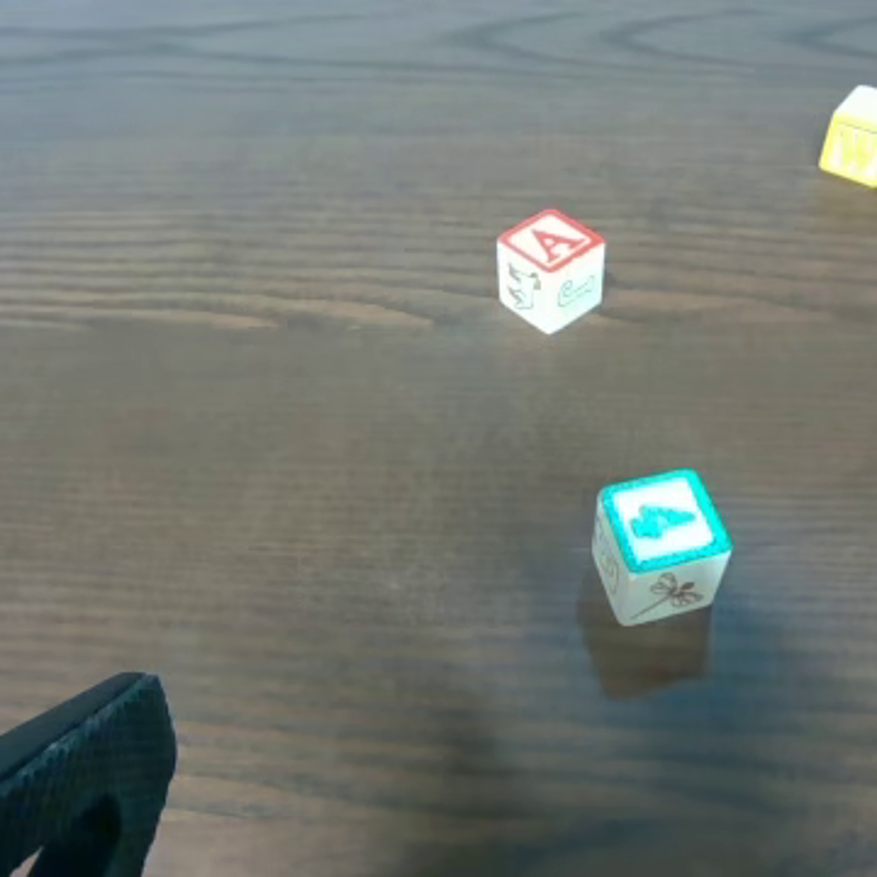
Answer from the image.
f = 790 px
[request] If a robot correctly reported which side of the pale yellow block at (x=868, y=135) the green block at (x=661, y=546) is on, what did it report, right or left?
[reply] left
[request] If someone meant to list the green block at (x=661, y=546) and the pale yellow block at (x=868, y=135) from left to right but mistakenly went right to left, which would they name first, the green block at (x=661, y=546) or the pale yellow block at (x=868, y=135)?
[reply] the pale yellow block
